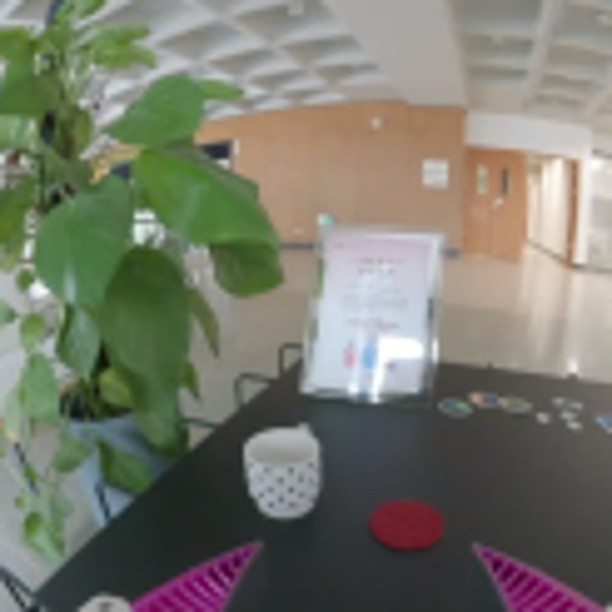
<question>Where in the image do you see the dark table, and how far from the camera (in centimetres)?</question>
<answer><410, 604>, 32.9 cm</answer>
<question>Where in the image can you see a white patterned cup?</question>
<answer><286, 470></answer>
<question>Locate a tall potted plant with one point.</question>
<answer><87, 231></answer>
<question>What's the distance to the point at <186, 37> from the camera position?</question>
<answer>420.3 cm</answer>
